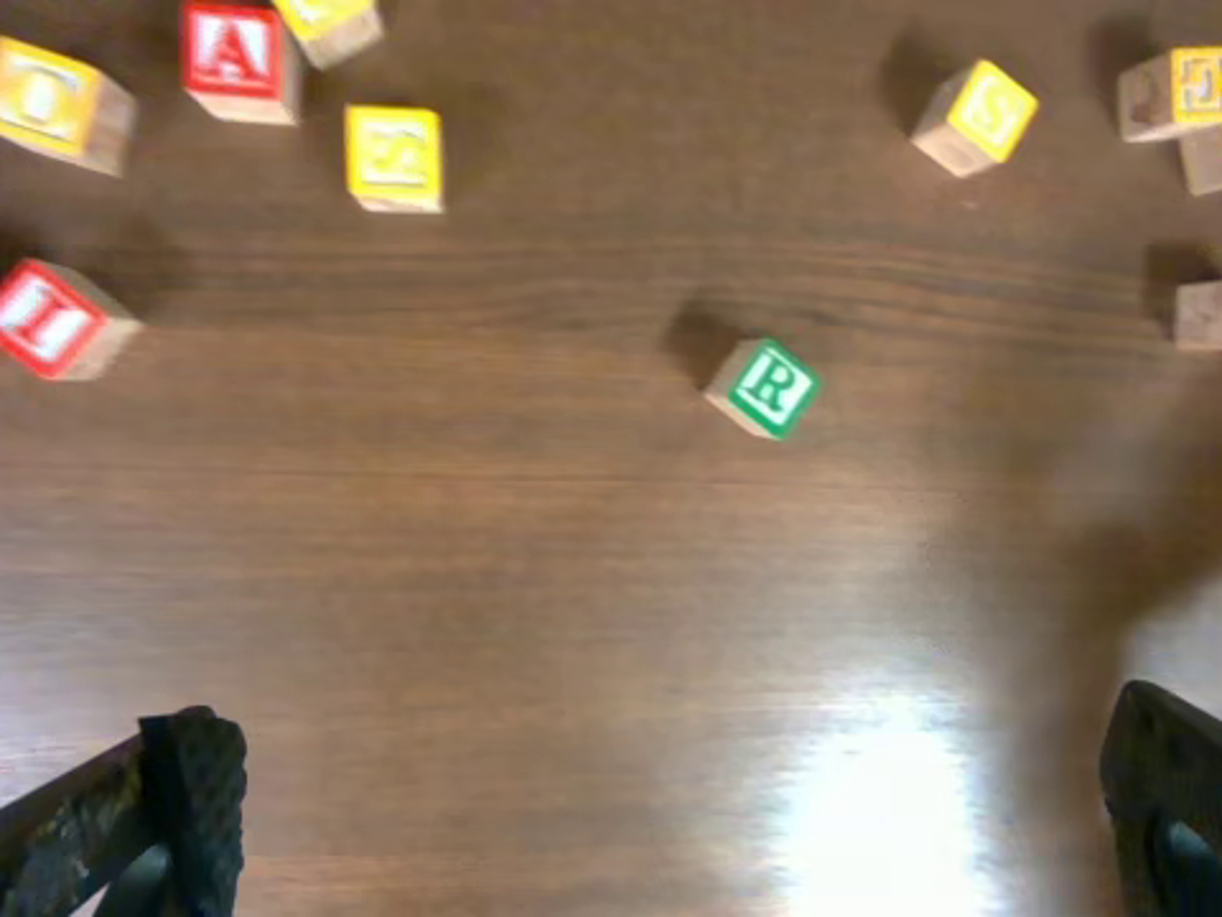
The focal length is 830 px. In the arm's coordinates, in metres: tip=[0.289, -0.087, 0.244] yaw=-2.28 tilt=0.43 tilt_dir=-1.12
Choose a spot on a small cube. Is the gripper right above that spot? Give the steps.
Small cube: at (49, 317)
Spot straight below the gripper: (535, 498)
Error right in the picture ≈ -0.165 m
Error up in the picture ≈ 0.068 m
Picture right, in the arm's axes = (cos(yaw), sin(yaw)) = (cos(-2.28), sin(-2.28)) = (-0.651, -0.759)
Picture up, in the arm's axes = (-sin(yaw), cos(yaw)) = (0.759, -0.651)
Move = error right × picture right + error up × picture up = -0.165 × (-0.651, -0.759) + 0.068 × (0.759, -0.651) = (0.159, 0.081) m
Goal = tip + move = (0.289, -0.087) + (0.159, 0.081) = (0.448, -0.006) m
Distance to move = √(0.159² + 0.081²) = 0.178 m
Lined up (within 0.02 m)? 0.178 ≥ 0.02, so no
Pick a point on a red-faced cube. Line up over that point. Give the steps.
Red-faced cube: at (243, 59)
Spot straight below the gripper: (535, 498)
Error right in the picture ≈ -0.102 m
Error up in the picture ≈ 0.157 m
Picture right, in the arm's axes = (cos(yaw), sin(yaw)) = (cos(-2.28), sin(-2.28)) = (-0.651, -0.759)
Picture up, in the arm's axes = (-sin(yaw), cos(yaw)) = (0.759, -0.651)
Move = error right × picture right + error up × picture up = -0.102 × (-0.651, -0.759) + 0.157 × (0.759, -0.651) = (0.186, -0.025) m
Goal = tip + move = (0.289, -0.087) + (0.186, -0.025) = (0.475, -0.112) m
Distance to move = √(0.186² + (-0.025)²) = 0.188 m
Lined up already (within 0.02 m)? 0.188 ≥ 0.02, so no
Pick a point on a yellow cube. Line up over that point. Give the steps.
Yellow cube: at (395, 136)
Spot straight below the gripper: (535, 498)
Error right in the picture ≈ -0.051 m
Error up in the picture ≈ 0.134 m
Picture right, in the arm's axes = (cos(yaw), sin(yaw)) = (cos(-2.28), sin(-2.28)) = (-0.651, -0.759)
Picture up, in the arm's axes = (-sin(yaw), cos(yaw)) = (0.759, -0.651)
Move = error right × picture right + error up × picture up = -0.051 × (-0.651, -0.759) + 0.134 × (0.759, -0.651) = (0.135, -0.049) m
Goal = tip + move = (0.289, -0.087) + (0.135, -0.049) = (0.424, -0.136) m
Distance to move = √(0.135² + (-0.049)²) = 0.144 m
Lined up already (within 0.02 m)? 0.144 ≥ 0.02, so no
